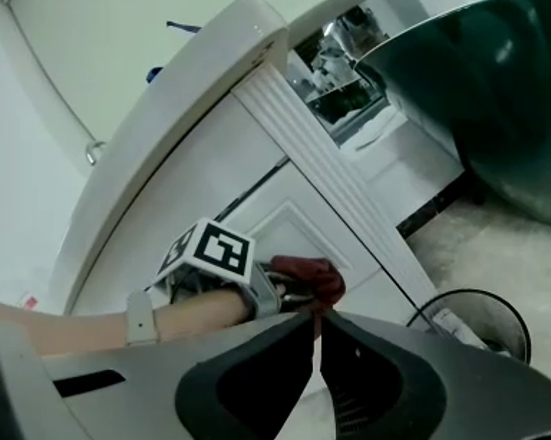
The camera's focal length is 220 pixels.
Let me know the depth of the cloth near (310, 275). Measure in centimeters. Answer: 27.8 cm
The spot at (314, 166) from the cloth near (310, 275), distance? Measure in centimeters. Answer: 14.1 cm
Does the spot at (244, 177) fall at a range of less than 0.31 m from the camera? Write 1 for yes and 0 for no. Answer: 1
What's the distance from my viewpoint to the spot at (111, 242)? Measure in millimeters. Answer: 273 mm
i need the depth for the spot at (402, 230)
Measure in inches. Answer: 29.3 in
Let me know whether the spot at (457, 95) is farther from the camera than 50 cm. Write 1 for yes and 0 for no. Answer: 0
